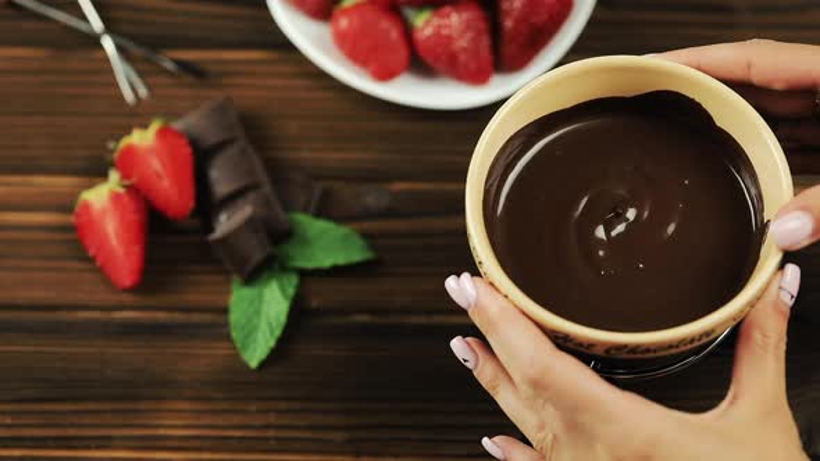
Looking at this photo, what's the depth of the bowl of chocolate near (627, 211)? No need to be exact. Spell it out. Answer: Forty-nine centimetres
I'd like the distance from the camera to the point at (42, 265). No need to be exact. Spell it out. Answer: Sixty-three centimetres
What's the camera's distance to the bowl rim near (589, 331)? No need to be exact. Spell it out. Answer: Forty-six centimetres
Distance from camera to the dark chocolate chunk near (241, 189): does it exceed 100 centimetres? Answer: No
What is the depth value of the broken chocolate piece near (242, 242)? No need to be exact. Spell it out. Answer: Sixty centimetres
Estimate the distance between the camera and the mint sprig near (284, 282). No need to be exact. Spell it out. Answer: Sixty-two centimetres
What is the distance between the camera and the strawberry near (113, 229)? No need to be exact. Spell it out. Answer: Sixty-one centimetres
